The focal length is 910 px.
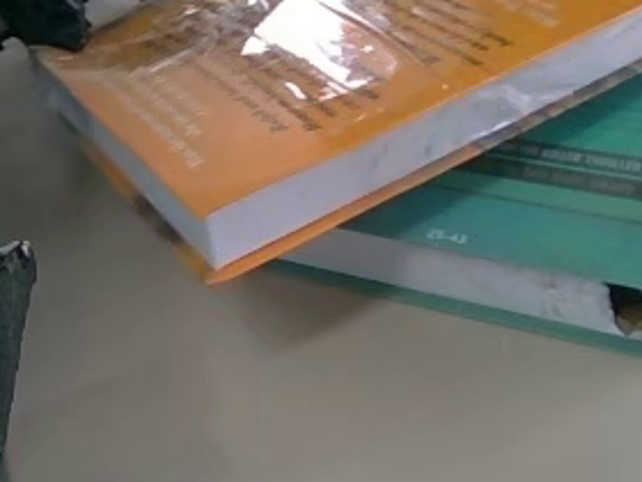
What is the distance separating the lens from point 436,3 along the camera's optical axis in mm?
344

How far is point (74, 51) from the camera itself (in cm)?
37.3

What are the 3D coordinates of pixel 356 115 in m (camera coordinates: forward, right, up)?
(0.291, 0.011, 0.040)

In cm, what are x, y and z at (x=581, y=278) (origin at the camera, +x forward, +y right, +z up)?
(28.0, 7.9, -1.1)

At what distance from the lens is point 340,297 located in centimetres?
32.2

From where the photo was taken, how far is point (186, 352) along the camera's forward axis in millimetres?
315

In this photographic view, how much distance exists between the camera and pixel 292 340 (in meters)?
0.311

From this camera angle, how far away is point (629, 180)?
0.990 feet

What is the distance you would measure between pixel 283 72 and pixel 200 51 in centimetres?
4.6

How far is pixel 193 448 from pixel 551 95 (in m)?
0.167

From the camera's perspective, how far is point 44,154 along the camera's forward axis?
1.367 feet

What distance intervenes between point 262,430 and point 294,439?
0.036 ft

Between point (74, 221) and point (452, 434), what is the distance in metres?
0.191

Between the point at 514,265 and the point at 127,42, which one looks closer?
the point at 514,265

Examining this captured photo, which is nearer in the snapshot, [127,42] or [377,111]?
[377,111]

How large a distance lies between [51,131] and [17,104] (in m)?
0.037

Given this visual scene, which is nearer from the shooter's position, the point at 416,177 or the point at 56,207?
the point at 416,177

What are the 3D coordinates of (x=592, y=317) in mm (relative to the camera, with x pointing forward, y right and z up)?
(290, 85, -24)

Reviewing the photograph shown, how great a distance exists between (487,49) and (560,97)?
3.0cm

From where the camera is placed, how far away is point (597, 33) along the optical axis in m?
0.309

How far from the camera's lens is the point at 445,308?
31.0 centimetres
